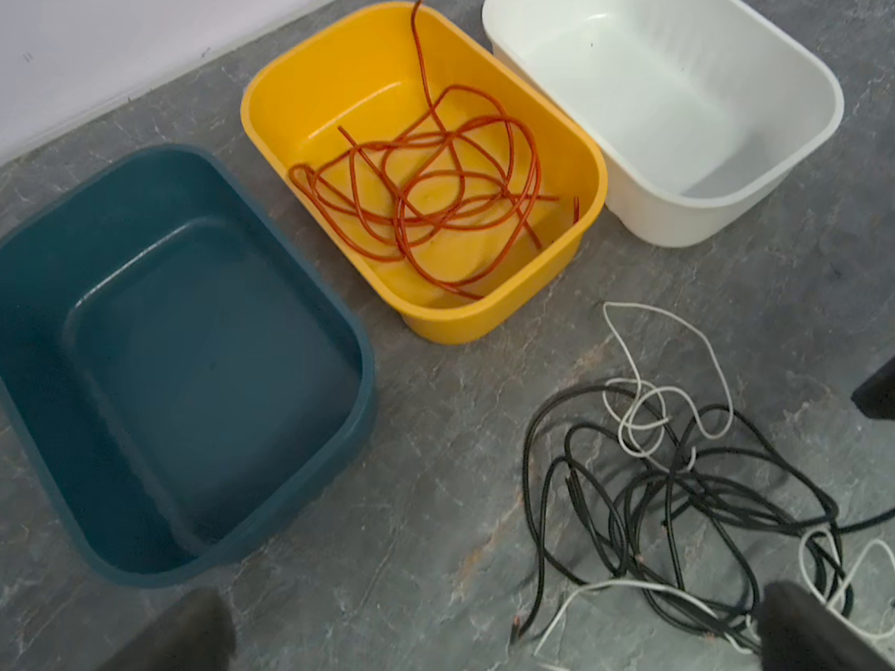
In the picture, does the path from the deep teal plastic tub at 171,358 to the smooth white plastic tub at 665,88 go down or up?
(a) down
(b) up
b

Which side of the image would the smooth white plastic tub at 665,88 move toward on its way to the deep teal plastic tub at 171,358, the left or the right?
(a) left
(b) right
a

To place the glossy yellow plastic tub at 485,314 at the deep teal plastic tub at 171,358, which direction across the image would it travel, left or right?
(a) right
(b) left
b

